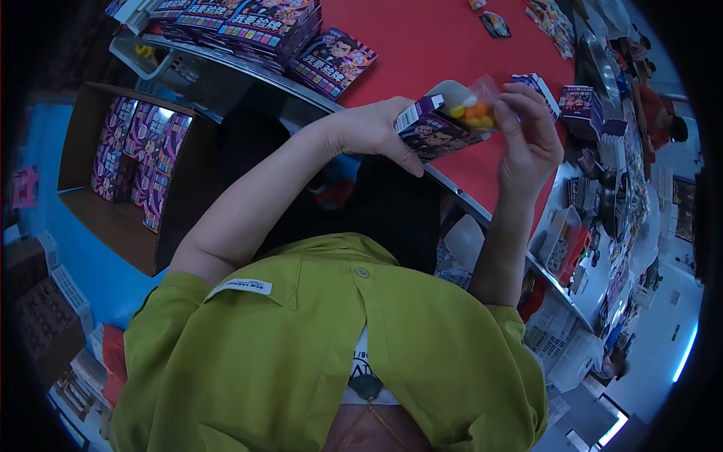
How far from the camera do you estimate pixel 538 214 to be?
0.39 metres

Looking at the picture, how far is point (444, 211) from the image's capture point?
2.769ft

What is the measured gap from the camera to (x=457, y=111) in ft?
0.58

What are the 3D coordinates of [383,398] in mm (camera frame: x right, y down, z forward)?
(20, 131, 140)

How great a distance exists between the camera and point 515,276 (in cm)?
25.3

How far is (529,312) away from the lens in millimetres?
909

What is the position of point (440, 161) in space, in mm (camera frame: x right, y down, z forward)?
(462, -357, 1189)

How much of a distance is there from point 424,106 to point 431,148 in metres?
0.07

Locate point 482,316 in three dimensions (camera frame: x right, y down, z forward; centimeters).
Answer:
(13.2, 9.6, 20.7)

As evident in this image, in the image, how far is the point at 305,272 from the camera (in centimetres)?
19.3

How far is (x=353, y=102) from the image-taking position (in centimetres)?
28.7

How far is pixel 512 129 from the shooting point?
0.15m

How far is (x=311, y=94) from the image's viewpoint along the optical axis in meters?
0.27

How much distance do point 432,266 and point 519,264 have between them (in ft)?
0.66
